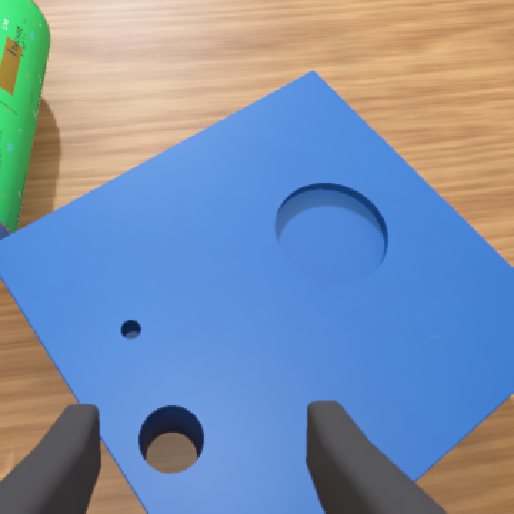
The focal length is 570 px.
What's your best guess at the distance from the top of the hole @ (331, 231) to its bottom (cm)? 0.5cm.
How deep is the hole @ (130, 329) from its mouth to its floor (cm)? 1.3cm.
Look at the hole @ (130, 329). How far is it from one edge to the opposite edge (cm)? 0.7cm.
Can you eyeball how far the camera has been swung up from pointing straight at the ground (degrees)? 27°.
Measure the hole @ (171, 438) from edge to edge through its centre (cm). 2.0cm.
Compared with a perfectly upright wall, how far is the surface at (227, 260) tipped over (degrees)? 90°.
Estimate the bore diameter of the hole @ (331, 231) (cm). 4.3cm.
